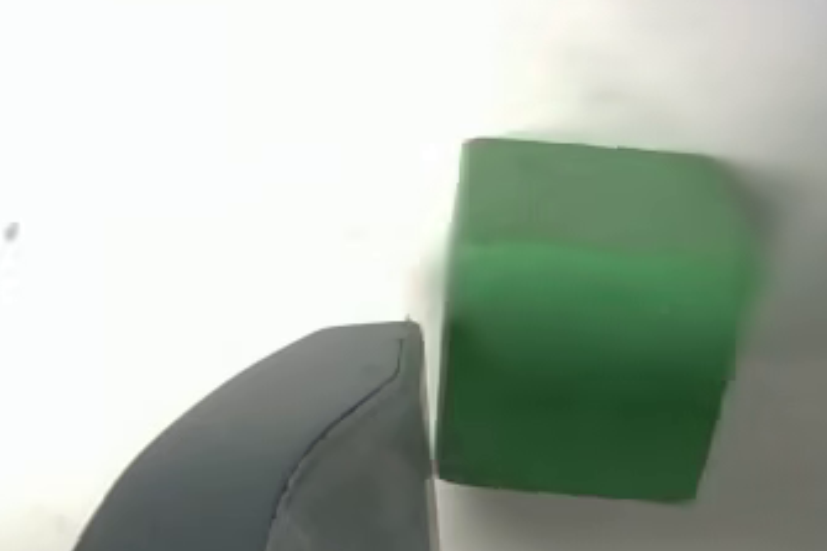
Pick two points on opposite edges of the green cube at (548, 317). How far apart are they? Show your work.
Physical size ≈ 3.8 cm
Edge pixels: (445, 308), (740, 335)
Size in the image = sqrt((740 - 445)^2 + (335 - 308)^2) = 296 px
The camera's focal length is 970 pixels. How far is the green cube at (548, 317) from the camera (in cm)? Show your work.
Distance = focal length * physical size / size in the image = 970 * 3.8 / 296 = 12.5 cm
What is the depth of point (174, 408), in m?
0.193
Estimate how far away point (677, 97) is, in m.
0.150
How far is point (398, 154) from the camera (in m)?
0.159
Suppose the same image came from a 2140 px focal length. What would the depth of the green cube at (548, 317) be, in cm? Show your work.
Distance = focal length * physical size / size in the image = 2140 * 3.8 / 296 = 27.5 cm
